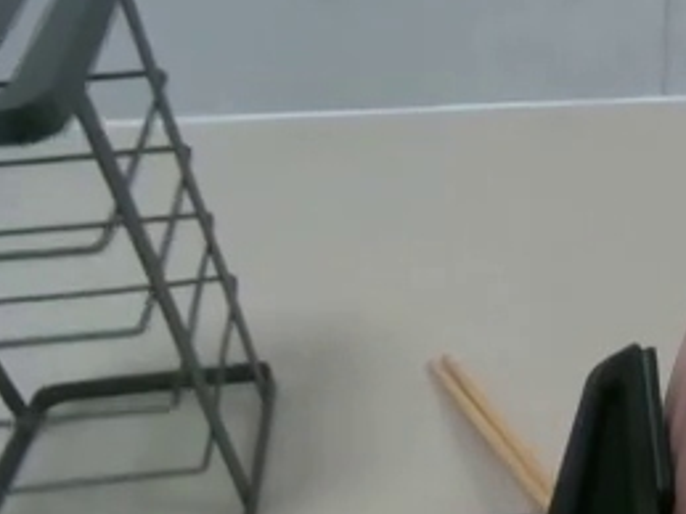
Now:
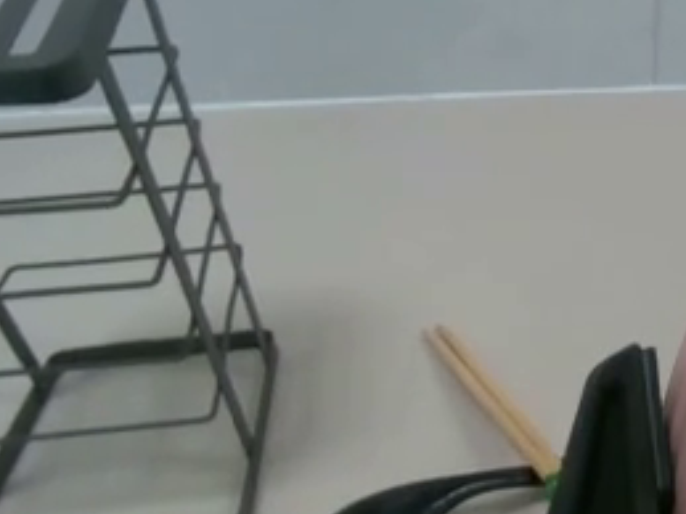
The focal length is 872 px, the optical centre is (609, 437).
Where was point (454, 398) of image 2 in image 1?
[460, 436]
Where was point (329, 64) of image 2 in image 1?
[325, 80]
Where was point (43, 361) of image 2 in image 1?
[28, 399]
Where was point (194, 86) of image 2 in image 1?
[184, 106]
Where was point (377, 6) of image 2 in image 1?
[374, 20]
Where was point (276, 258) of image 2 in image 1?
[275, 283]
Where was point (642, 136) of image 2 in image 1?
[648, 151]
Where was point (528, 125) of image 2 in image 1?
[530, 141]
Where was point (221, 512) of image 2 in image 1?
out of view
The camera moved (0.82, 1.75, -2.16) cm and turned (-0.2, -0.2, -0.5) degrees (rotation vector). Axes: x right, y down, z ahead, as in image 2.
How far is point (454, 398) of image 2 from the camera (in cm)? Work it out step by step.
Same point in image 1: (460, 436)
Lens distortion: small
Without the rotation = (460, 436) rotated by (0.2, 0.2, 0.5) degrees = (463, 432)
Shift in y = 432 - 398 = 34 px
Pixels from centre = 432 - 437 = -5 px
Depth = (focal length * move down - pixels from centre * move ahead) / shift = (872 * 1.75 - (-5) * (-2.16)) / 34 = (1526 - 10.8) / 34 = 1515.2 / 34 = 44.6 cm
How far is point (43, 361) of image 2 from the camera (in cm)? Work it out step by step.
Same point in image 1: (28, 399)
Lens distortion: small
Without the rotation = (28, 399) rotated by (0.2, 0.2, 0.5) degrees = (33, 391)
Shift in y = 391 - 361 = 30 px
Pixels from centre = 391 - 437 = -46 px
Depth = (focal length * move down - pixels from centre * move ahead) / shift = (872 * 1.75 - (-46) * (-2.16)) / 30 = (1526 - 99.36) / 30 = 1426.64 / 30 = 47.6 cm
